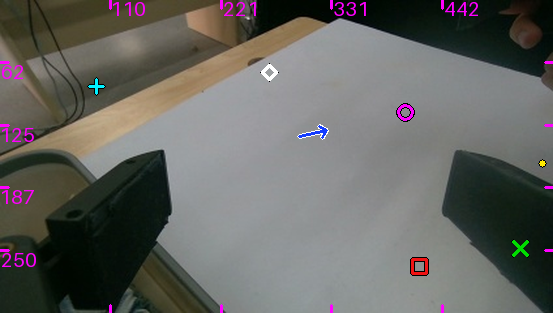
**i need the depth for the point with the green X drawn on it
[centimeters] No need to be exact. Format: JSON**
{"value_cm": 7}

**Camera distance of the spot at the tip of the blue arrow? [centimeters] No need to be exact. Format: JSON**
{"value_cm": 37}

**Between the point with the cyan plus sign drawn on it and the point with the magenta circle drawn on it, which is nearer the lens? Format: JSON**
{"value": "point with the magenta circle drawn on it"}

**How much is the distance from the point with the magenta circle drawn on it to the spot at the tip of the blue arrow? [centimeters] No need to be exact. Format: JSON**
{"value_cm": 12}

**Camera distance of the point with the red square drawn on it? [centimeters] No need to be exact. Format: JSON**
{"value_cm": 25}

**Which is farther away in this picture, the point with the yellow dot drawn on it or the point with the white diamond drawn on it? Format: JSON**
{"value": "point with the white diamond drawn on it"}

